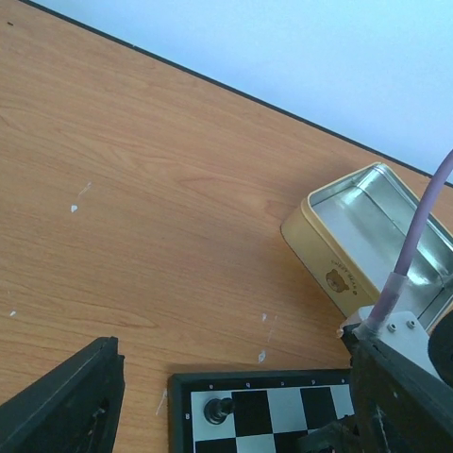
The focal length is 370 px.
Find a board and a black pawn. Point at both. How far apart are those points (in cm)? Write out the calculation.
Board: pixel (283, 406), depth ≈ 29.7 cm
Black pawn: pixel (218, 410), depth ≈ 26.9 cm
Difference across the image ≈ 5.3 cm
Depth difference = 29.7 - 26.9 = 2.8 cm
Total distance = √(difference across the image² + depth difference²) = √(5.3² + 2.8²) = 6.0 cm
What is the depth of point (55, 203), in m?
0.337
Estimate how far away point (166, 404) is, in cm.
28.0
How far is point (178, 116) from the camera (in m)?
0.470
